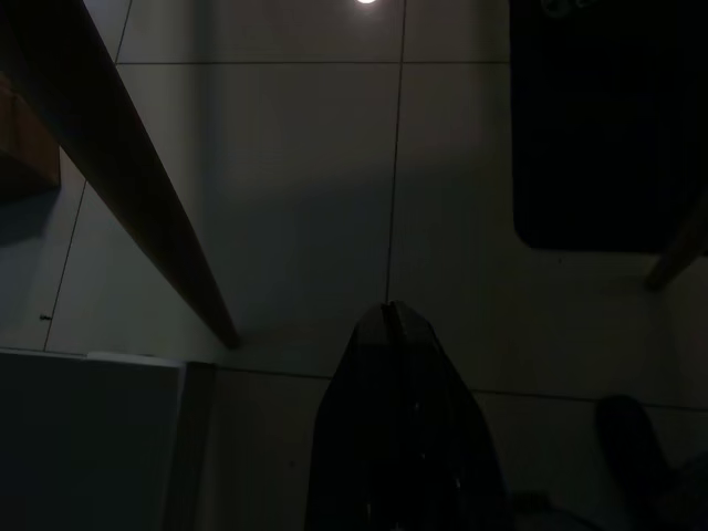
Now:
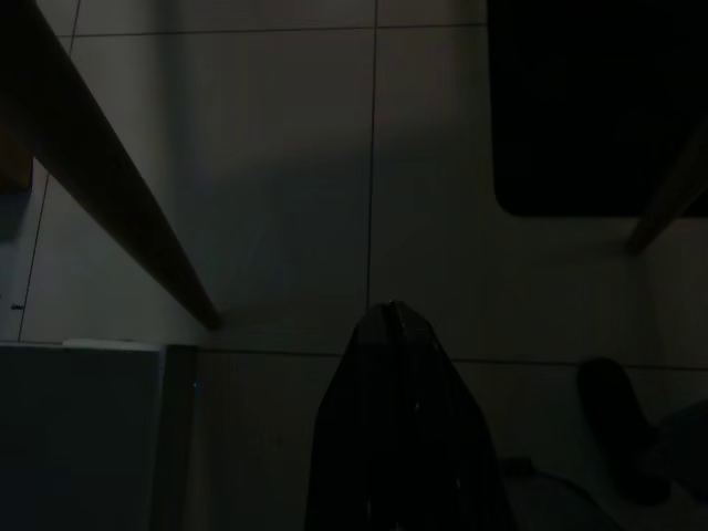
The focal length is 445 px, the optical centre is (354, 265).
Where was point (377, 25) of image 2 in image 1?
[404, 61]
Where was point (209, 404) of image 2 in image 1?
[224, 422]
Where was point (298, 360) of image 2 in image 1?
[314, 382]
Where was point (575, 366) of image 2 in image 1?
[593, 402]
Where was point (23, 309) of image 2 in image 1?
[51, 319]
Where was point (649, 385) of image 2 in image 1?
[670, 426]
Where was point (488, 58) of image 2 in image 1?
[511, 94]
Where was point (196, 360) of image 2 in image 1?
[214, 377]
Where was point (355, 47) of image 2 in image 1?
[382, 80]
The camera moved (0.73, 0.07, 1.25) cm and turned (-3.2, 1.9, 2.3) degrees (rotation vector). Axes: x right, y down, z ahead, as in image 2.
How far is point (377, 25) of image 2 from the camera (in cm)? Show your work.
Match in image 1: (404, 61)
Lens distortion: small
Corrected for the turn = (404, 61) rotated by (3.2, -1.9, -2.3) degrees = (381, 29)
Disparity in x = 381 - 377 = 4 px, too small to triangulate
Estimated depth ≈ 76.1 cm
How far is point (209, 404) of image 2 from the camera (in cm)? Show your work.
Match in image 1: (224, 422)
Lens distortion: small
Corrected for the turn = (224, 422) rotated by (3.2, -1.9, -2.3) degrees = (216, 401)
Disparity in x = 216 - 209 = 7 px, too small to triangulate
Estimated depth ≈ 65.6 cm
